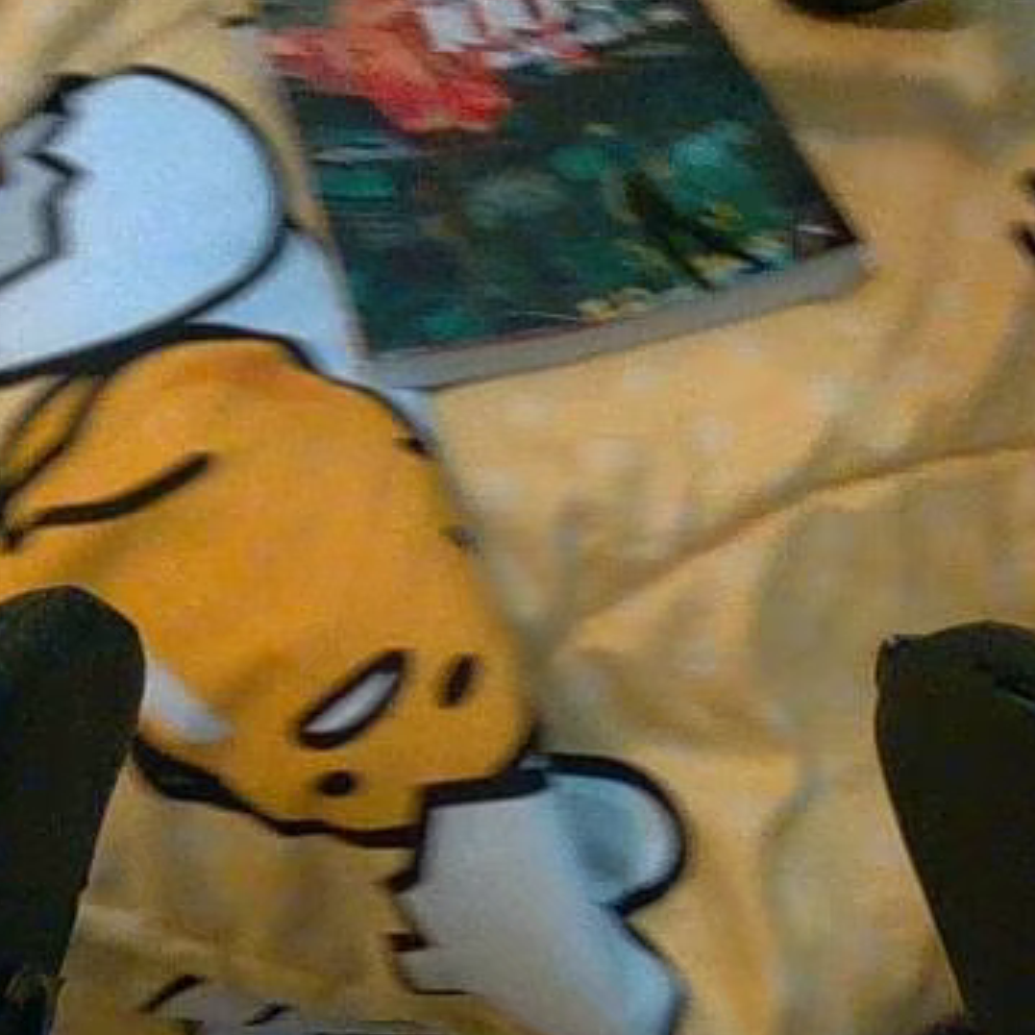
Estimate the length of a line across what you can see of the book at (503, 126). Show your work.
Real size ≈ 13.4 cm
Edges: (316, 188), (733, 52)
Size in the image = √((733 - 316)² + (188 - 52)²) = 439 px
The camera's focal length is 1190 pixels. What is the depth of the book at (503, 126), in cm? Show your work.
Distance from the camera = focal length · real size / size in the image = 1190 · 13.4 / 439 = 36.3 cm
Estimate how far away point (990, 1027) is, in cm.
8.4
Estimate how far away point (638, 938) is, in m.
0.313
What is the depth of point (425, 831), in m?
0.276
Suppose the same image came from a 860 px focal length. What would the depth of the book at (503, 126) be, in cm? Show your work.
Distance from the camera = focal length · real size / size in the image = 860 · 13.4 / 439 = 26.3 cm
